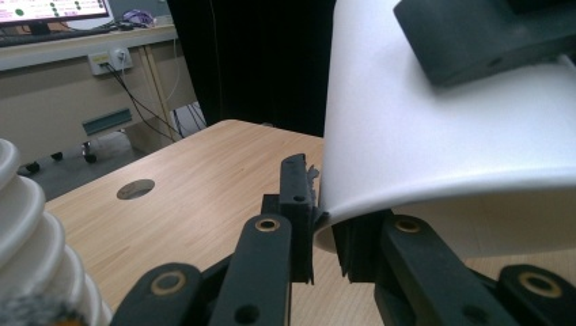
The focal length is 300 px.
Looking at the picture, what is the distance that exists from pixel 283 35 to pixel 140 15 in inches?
32.66

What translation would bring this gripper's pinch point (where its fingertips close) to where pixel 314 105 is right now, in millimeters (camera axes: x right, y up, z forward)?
(108, 269, 1216)

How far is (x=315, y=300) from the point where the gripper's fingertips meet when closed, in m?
0.15

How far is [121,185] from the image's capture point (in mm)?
417

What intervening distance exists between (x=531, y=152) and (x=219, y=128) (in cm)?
54.1

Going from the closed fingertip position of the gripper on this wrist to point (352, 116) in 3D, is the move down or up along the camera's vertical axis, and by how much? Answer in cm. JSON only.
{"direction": "up", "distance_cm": 2.2}

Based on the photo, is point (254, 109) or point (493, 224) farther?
point (254, 109)

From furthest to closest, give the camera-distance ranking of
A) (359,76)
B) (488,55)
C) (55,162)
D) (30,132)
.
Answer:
(55,162) > (30,132) > (359,76) > (488,55)

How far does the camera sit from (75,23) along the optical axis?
1388 millimetres

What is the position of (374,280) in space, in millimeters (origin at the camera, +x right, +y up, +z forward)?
(24, -33, 82)

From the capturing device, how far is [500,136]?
0.211 feet

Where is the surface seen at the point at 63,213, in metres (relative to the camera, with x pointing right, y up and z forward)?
(-0.284, -0.064, 0.369)

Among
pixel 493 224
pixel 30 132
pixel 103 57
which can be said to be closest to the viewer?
pixel 493 224

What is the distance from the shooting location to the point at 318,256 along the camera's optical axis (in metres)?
0.27

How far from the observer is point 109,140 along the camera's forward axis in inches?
83.79

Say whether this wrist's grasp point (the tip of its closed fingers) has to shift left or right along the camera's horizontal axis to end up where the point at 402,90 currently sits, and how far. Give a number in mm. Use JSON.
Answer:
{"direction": "right", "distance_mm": 22}

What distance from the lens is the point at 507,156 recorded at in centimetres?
6.3

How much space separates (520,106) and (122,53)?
1577 mm

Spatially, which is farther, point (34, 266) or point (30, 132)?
point (30, 132)

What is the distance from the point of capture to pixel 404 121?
0.254 ft

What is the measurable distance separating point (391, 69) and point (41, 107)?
1.51 meters

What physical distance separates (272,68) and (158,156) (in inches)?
39.44

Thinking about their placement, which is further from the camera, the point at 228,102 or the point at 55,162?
the point at 55,162

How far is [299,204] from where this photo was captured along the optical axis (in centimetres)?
7.9

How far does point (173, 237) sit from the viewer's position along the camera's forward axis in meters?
0.31

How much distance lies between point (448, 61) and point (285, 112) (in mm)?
1416

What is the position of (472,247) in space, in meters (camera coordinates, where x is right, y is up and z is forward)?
(0.086, -0.040, 0.137)
